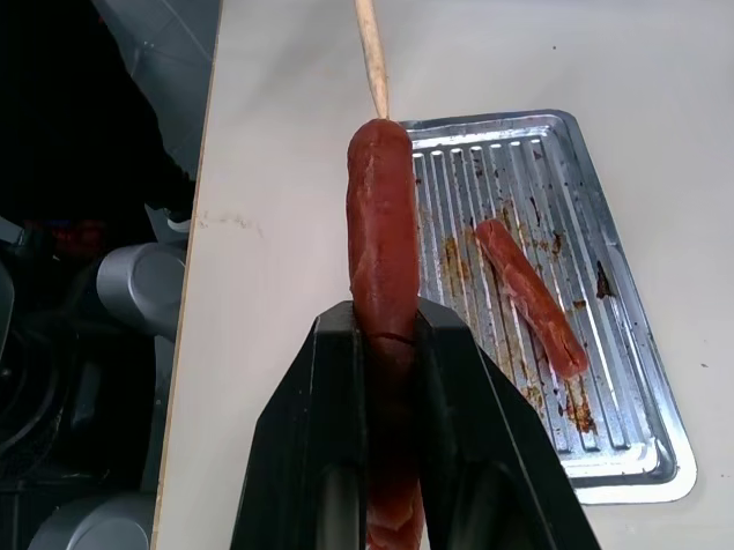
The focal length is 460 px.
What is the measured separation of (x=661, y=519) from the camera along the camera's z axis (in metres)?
0.20

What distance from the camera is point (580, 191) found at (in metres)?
0.26

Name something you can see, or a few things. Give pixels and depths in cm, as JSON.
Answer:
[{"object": "sausage", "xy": [383, 229], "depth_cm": 8.8}]

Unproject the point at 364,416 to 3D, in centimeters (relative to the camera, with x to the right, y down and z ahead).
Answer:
(0.0, 1.9, 6.1)

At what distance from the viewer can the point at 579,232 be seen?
0.834 feet

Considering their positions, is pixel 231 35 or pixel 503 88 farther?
pixel 231 35

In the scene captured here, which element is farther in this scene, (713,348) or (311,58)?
(311,58)

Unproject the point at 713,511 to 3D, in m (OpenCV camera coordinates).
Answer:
(0.150, 0.102, 0.199)

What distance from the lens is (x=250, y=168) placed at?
318mm

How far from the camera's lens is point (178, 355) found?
0.27 meters

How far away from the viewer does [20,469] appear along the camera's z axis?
315mm

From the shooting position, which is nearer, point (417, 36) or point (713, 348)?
point (713, 348)

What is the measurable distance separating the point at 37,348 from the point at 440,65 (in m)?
0.36

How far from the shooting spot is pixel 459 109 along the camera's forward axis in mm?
310

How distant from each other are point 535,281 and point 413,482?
172 millimetres

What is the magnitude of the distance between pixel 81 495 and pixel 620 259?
1.334ft

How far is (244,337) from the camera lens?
10.47 inches

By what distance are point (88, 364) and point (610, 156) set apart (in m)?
0.40
